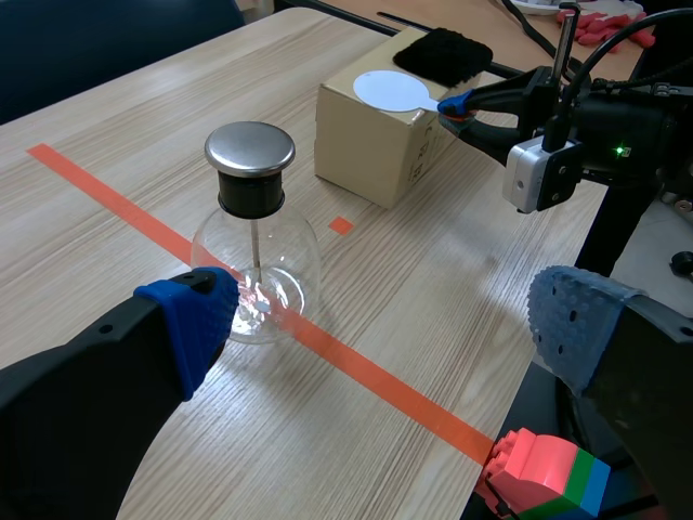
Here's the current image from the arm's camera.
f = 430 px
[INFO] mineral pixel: can't see any mineral
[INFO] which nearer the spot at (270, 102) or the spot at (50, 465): spot at (50, 465)
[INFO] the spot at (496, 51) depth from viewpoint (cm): 70.3
